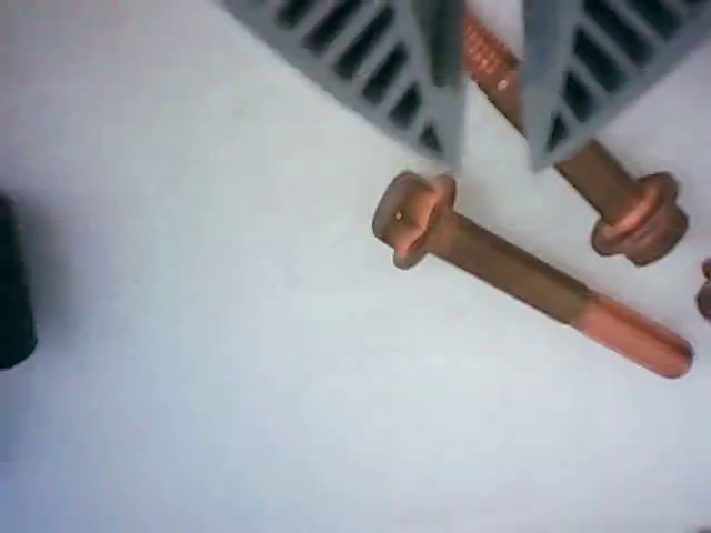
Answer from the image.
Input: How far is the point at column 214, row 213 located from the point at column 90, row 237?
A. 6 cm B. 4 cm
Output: A
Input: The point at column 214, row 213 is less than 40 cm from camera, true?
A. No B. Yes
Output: B
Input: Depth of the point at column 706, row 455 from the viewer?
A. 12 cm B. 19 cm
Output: B
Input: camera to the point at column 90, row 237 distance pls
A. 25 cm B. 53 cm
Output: A
